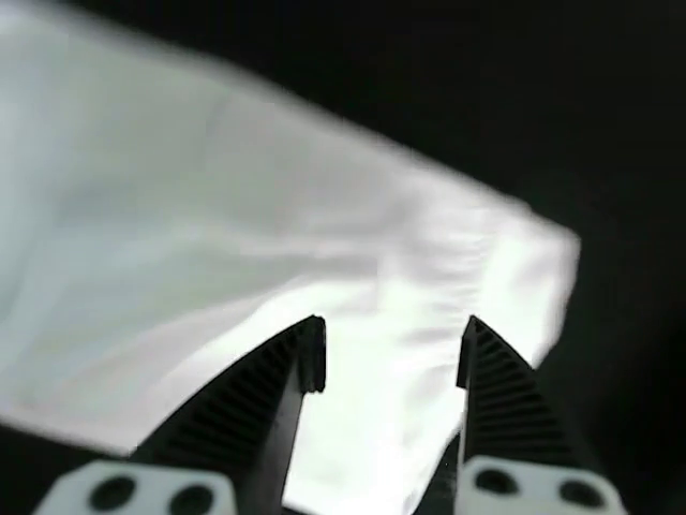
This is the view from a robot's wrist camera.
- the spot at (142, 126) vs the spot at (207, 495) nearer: The spot at (207, 495).
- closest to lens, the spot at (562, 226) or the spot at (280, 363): The spot at (280, 363).
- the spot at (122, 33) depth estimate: 17.4 cm.
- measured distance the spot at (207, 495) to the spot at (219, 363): 11.0 cm.
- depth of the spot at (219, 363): 17.9 cm.
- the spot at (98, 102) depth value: 17.3 cm.
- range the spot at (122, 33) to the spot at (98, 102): 2.6 cm.
